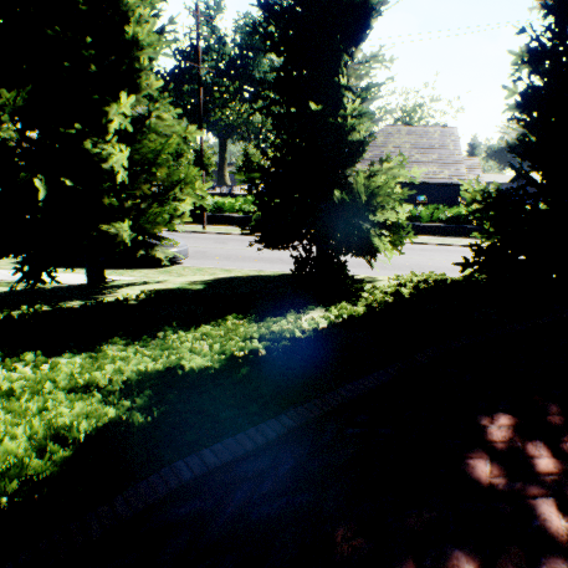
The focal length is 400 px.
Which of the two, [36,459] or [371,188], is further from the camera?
[371,188]

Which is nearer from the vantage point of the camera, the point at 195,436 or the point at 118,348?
the point at 195,436

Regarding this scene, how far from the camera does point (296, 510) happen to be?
7.02 ft

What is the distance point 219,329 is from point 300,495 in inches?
139

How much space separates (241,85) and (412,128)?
5611 centimetres

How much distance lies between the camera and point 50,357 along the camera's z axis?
15.6 ft

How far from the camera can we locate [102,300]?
25.9 ft

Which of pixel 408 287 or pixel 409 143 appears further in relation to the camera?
pixel 409 143

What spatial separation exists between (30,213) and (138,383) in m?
6.48

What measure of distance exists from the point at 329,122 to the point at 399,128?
87.4ft

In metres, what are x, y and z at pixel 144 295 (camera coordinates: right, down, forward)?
(-2.71, 0.20, 8.23)

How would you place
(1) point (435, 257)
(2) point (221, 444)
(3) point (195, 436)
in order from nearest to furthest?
(2) point (221, 444)
(3) point (195, 436)
(1) point (435, 257)

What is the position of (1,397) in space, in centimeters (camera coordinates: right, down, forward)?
(-231, 93, 359)

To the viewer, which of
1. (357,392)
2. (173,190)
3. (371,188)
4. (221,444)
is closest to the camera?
(221,444)

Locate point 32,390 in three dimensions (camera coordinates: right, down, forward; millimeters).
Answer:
(-2012, 857, 3492)

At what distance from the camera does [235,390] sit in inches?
138

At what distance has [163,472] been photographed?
2393mm

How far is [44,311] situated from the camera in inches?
276

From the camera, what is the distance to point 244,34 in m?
77.8

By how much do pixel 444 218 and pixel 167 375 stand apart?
24591mm

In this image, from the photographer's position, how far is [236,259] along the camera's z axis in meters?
16.9

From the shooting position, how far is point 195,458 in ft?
8.20

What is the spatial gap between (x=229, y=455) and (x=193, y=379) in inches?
46.1
